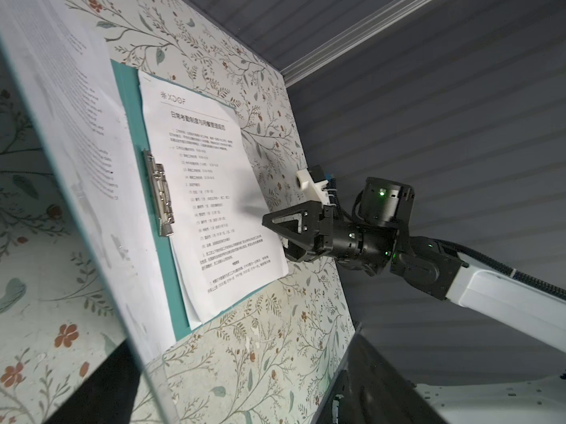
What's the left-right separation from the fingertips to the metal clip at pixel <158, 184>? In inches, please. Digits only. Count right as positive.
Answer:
-3.7
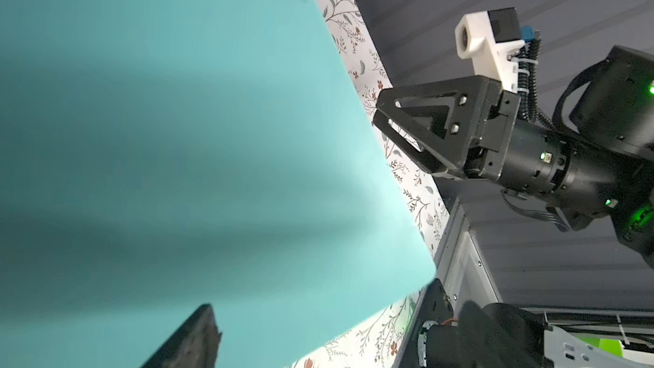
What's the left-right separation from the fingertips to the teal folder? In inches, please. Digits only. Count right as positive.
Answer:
-2.9
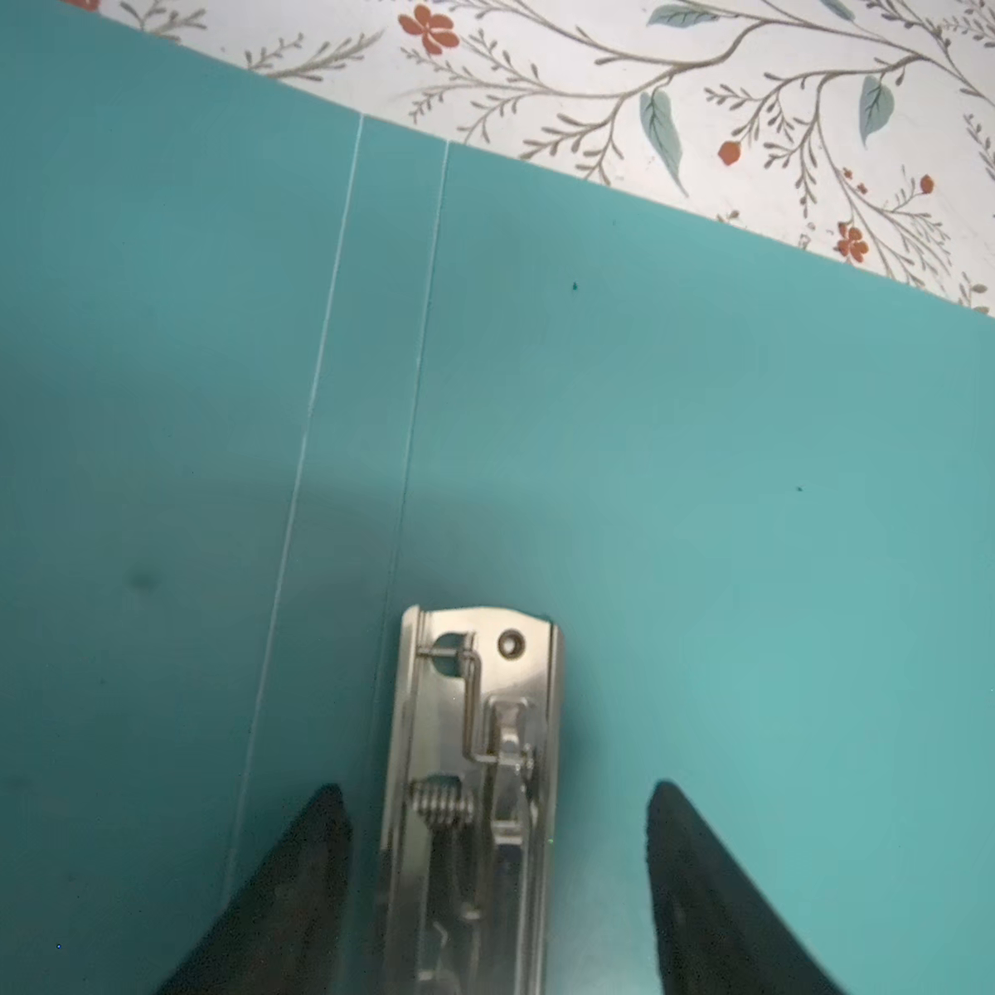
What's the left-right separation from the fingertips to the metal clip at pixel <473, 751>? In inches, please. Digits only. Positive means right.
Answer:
-0.1
